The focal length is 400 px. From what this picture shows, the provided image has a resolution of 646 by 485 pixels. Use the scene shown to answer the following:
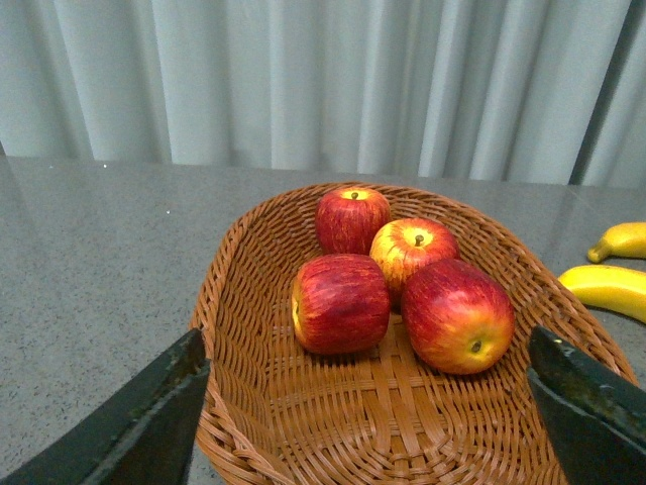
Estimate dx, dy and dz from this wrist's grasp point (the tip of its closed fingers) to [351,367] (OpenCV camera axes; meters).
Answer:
(0.011, 0.060, 0.176)

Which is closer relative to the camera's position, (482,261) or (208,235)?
(482,261)

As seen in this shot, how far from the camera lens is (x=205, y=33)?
0.568 metres

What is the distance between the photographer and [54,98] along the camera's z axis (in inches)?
25.53

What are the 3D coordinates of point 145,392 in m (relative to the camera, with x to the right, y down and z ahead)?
(-0.032, 0.026, 0.073)

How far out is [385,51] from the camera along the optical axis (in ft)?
1.861

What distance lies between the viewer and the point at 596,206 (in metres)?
0.567

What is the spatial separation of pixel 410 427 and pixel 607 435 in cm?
18.4

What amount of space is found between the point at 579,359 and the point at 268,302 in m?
0.271

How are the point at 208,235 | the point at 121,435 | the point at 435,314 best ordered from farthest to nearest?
1. the point at 208,235
2. the point at 435,314
3. the point at 121,435

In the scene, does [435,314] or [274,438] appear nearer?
[274,438]

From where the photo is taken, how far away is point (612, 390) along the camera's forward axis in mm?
71

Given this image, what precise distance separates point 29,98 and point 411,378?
27.66 inches

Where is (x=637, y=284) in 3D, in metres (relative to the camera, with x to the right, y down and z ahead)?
(0.271, 0.030, 0.343)

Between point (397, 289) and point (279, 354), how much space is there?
9.9cm

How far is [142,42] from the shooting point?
0.598m

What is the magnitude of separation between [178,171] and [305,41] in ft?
0.902

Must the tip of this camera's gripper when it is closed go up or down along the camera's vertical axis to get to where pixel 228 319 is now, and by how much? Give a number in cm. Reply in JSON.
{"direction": "down", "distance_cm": 2.3}

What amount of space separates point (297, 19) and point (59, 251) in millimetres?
420

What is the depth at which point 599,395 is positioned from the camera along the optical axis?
0.073 metres

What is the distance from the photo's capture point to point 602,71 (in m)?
0.572

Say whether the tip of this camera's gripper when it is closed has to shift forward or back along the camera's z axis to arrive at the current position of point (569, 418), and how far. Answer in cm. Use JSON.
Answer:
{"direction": "back", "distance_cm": 3.1}

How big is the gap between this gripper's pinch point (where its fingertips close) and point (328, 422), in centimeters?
15.9

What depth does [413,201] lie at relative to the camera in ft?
1.332

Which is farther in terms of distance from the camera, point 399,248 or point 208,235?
point 208,235

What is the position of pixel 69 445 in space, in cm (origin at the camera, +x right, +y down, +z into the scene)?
(-3.9, 3.0, 6.1)

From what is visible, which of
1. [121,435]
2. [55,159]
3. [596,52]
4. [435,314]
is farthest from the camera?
[55,159]
